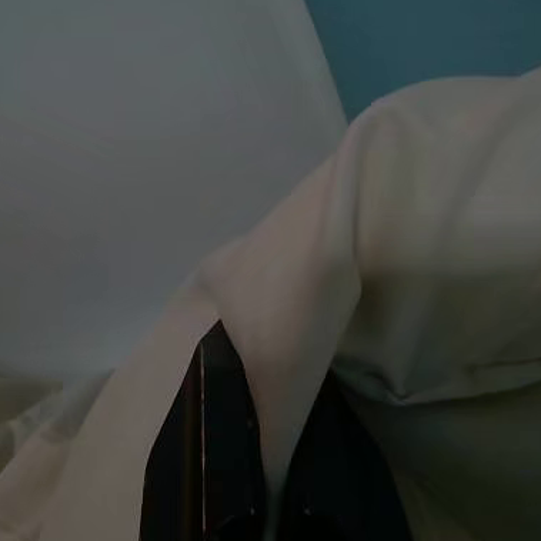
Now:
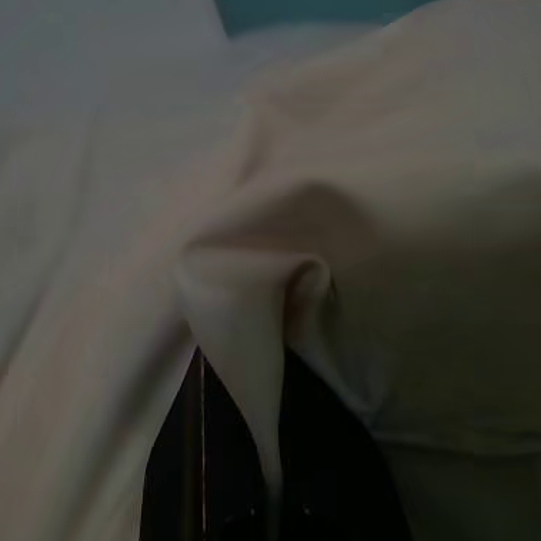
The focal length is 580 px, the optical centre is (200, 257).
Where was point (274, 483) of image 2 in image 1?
on the gripper
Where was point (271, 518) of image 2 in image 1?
on the gripper
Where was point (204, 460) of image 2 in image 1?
on the gripper
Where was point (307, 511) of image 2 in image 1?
on the gripper
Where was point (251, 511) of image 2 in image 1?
on the gripper
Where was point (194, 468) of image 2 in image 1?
on the gripper
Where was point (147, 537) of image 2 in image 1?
on the gripper
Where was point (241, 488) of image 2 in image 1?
on the gripper
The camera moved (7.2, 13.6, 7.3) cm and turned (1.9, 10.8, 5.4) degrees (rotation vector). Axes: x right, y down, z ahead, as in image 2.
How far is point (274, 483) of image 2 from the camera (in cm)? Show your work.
In image 1: it moves with the camera, so can't triangulate
Depth by eye ≈ 6.8 cm
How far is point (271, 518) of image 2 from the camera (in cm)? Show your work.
In image 1: it moves with the camera, so can't triangulate
Depth by eye ≈ 6.7 cm
